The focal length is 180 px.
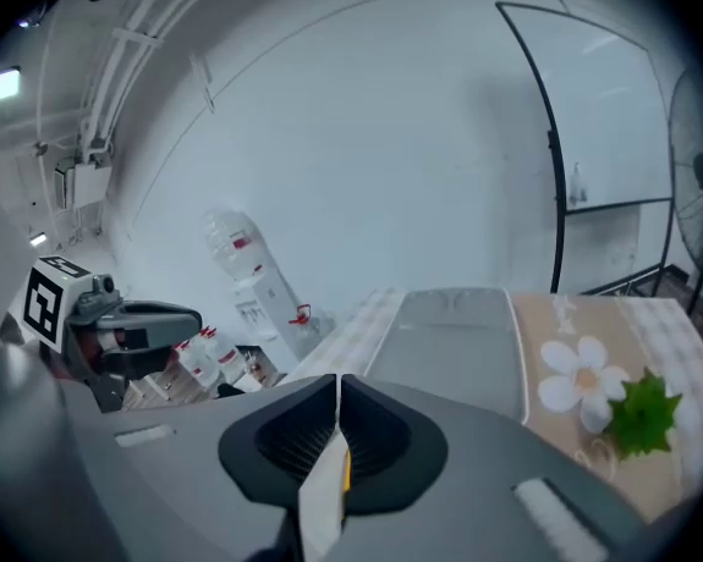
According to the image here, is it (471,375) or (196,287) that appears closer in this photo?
(471,375)

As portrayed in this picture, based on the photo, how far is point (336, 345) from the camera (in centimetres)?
44.6

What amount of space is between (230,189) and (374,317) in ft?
4.240

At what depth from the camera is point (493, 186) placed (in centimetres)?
73.0

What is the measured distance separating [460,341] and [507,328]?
0.073 meters

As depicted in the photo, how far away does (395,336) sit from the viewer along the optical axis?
0.956 feet

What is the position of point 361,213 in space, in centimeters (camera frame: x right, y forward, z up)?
(5.4, 96.8, 36.6)

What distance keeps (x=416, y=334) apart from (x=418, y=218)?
0.790 meters

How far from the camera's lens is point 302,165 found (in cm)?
91.2

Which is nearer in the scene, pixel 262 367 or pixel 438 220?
pixel 438 220

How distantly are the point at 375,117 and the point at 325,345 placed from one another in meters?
1.004

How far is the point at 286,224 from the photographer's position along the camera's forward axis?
1.097 meters

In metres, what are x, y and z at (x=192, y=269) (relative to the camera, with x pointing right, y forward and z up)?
(-1.630, 1.542, 0.132)

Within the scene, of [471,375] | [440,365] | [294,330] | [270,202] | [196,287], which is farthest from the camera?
[196,287]

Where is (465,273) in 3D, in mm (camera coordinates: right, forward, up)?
(645, 965, 48)

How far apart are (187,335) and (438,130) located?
1.094 metres

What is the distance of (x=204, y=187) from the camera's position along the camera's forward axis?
110.1 centimetres

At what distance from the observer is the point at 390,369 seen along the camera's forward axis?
0.238 meters

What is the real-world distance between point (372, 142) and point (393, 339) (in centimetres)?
91.9

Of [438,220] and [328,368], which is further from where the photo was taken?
[438,220]

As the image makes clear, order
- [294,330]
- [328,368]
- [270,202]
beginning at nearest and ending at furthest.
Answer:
[328,368], [270,202], [294,330]

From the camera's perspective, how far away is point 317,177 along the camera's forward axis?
0.929 metres

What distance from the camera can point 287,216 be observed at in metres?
1.074
